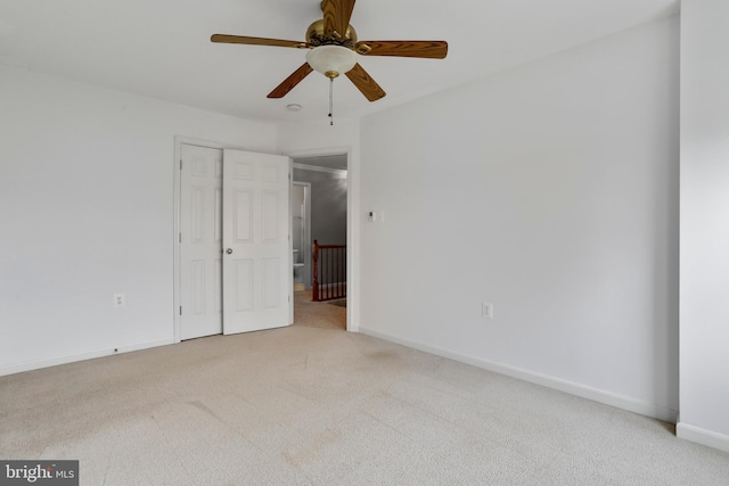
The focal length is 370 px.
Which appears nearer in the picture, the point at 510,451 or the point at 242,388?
the point at 510,451

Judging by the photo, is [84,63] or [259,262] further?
[259,262]

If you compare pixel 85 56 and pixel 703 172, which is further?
pixel 85 56

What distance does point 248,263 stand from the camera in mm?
4250

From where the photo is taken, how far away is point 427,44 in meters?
1.87

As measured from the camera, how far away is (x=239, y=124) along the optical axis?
429 centimetres

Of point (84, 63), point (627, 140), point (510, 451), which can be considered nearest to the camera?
point (510, 451)

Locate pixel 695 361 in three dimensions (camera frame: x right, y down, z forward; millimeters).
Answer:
(1831, 655, 2039)

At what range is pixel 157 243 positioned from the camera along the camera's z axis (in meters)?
3.71

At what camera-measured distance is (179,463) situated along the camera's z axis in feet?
5.93

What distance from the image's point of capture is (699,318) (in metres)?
2.02

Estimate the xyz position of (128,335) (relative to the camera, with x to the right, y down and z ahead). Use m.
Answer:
(-2.27, 0.89, 3.54)

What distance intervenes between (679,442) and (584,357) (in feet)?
2.13

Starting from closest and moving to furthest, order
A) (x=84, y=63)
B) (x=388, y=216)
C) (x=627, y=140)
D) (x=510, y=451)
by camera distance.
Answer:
(x=510, y=451) → (x=627, y=140) → (x=84, y=63) → (x=388, y=216)

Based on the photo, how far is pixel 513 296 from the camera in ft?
9.65

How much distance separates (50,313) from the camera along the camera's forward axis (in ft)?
10.3

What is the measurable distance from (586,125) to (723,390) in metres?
1.74

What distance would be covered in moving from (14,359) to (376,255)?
128 inches

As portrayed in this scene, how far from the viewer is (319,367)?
3119mm

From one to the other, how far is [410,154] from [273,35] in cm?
169

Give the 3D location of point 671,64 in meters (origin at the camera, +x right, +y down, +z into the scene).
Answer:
(1.84, -1.07, 2.21)

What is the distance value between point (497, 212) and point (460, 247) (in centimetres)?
45

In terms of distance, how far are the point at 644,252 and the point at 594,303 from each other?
45cm
